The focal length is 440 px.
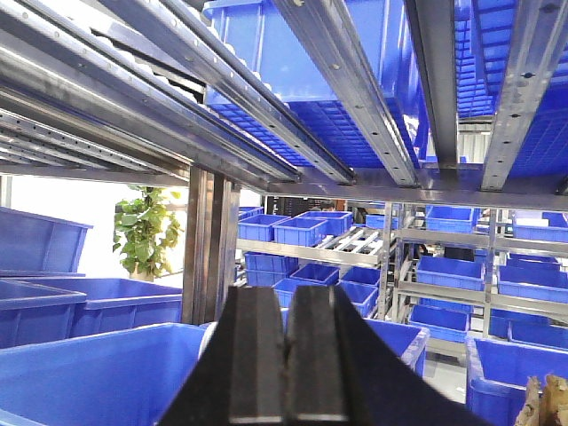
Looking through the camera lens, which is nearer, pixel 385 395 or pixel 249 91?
pixel 385 395

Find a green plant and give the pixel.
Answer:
(146, 231)

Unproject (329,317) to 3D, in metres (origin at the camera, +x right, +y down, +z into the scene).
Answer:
(0.011, 0.028, 0.103)

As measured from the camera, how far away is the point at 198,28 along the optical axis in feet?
1.387

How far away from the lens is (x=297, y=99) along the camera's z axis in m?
0.641

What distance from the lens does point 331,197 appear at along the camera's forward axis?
1.037 meters

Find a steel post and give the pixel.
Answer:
(209, 240)

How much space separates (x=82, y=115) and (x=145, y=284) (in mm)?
739

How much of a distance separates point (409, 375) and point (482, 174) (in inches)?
32.42

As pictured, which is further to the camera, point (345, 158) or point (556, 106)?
point (345, 158)

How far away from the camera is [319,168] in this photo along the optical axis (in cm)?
90.2

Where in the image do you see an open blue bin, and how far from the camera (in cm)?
(98,373), 59.1 cm

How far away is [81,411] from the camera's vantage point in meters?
0.567

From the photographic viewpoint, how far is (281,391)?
8.0 cm

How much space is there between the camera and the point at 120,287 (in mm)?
1278

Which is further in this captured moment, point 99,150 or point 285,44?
point 99,150

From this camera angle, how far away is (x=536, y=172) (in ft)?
2.848

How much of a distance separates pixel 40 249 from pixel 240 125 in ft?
2.770

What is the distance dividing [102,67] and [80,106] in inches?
4.01

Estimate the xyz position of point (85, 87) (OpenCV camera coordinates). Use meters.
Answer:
(-0.254, -0.144, 0.571)
